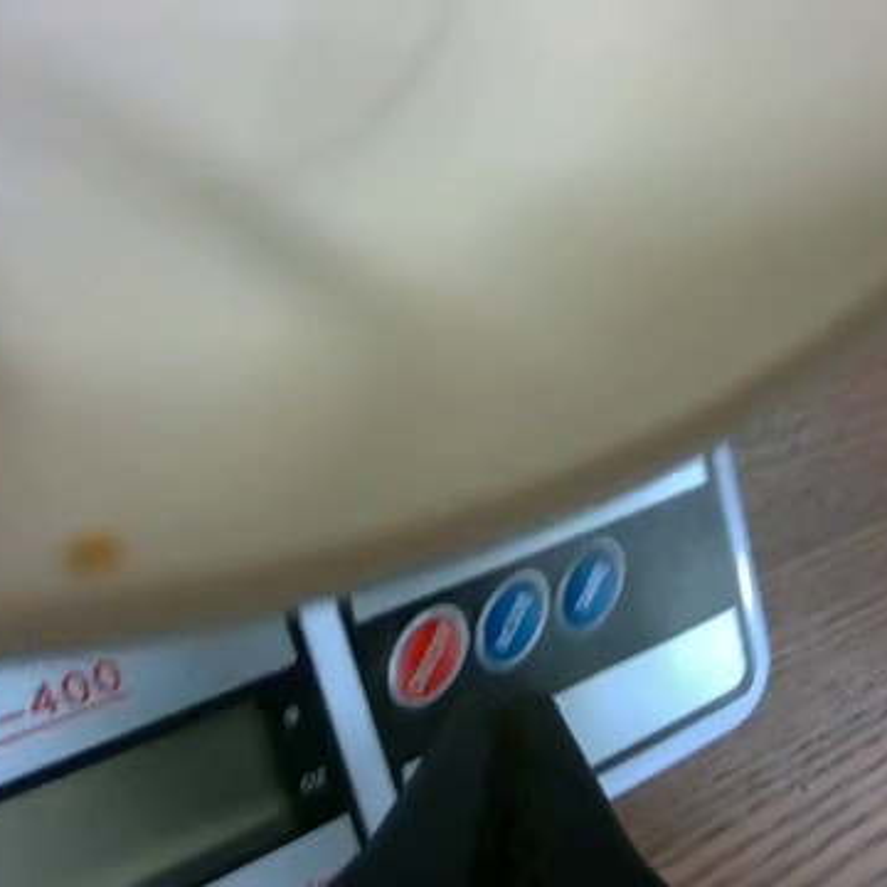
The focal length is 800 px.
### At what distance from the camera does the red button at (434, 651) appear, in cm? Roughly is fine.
About 12 centimetres.

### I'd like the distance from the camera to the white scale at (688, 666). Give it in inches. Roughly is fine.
About 5 inches.

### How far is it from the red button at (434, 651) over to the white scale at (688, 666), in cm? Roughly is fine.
About 5 centimetres.

